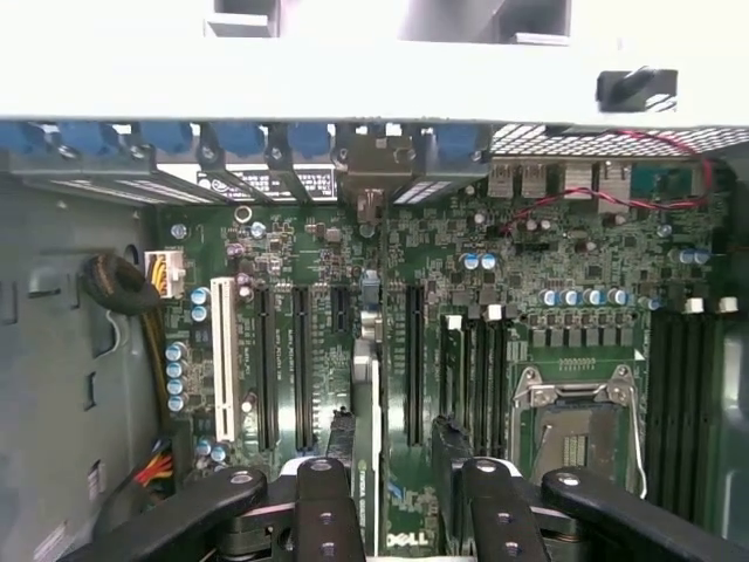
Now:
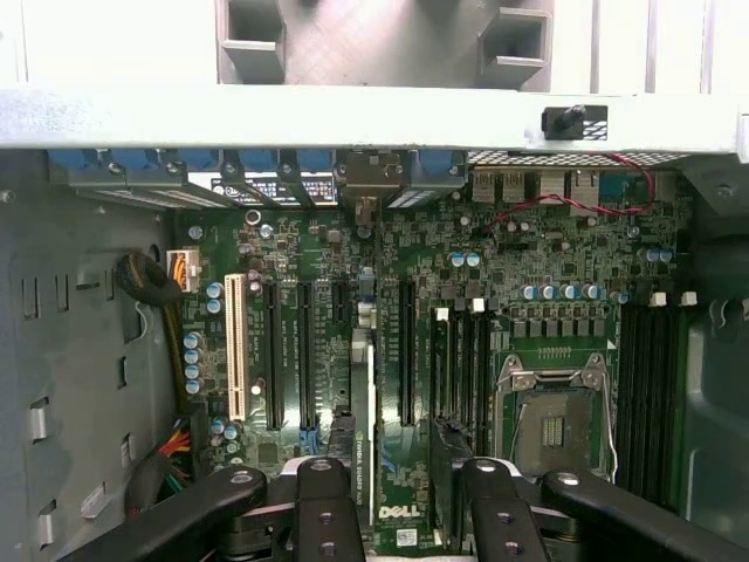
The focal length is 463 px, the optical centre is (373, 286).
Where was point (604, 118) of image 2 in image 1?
[672, 86]
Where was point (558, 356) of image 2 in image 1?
[581, 368]
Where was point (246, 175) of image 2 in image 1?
[231, 164]
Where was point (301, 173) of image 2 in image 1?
[295, 164]
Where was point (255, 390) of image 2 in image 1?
[246, 407]
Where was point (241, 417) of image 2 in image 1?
[230, 437]
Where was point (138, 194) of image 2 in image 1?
[102, 186]
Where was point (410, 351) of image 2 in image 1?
[418, 363]
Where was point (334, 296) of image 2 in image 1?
[333, 302]
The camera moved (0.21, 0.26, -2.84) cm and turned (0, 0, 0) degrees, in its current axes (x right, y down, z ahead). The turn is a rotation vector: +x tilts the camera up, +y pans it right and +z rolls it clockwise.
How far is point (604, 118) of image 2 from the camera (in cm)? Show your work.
In image 1: (672, 86)
Lens distortion: small
Corrected for the turn = (672, 86) rotated by (0, 0, 0) degrees = (672, 86)
Parallax in x = 672 - 604 = 68 px
Pixels from centre = 672 - 373 = 299 px
Depth = (focal length * move right - pixels from centre * move ahead) / parallax = (463 * 0.21 - 299 * (-2.84)) / 68 = (97.23 - (-849.16)) / 68 = 946.39 / 68 = 13.9 cm
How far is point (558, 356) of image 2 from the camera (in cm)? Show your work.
In image 1: (581, 368)
Lens distortion: small
Corrected for the turn = (581, 368) rotated by (0, 0, 0) degrees = (581, 368)
Parallax in x = 581 - 558 = 23 px
Pixels from centre = 581 - 373 = 208 px
Depth = (focal length * move right - pixels from centre * move ahead) / parallax = (463 * 0.21 - 208 * (-2.84)) / 23 = (97.23 - (-590.72)) / 23 = 687.95 / 23 = 29.9 cm
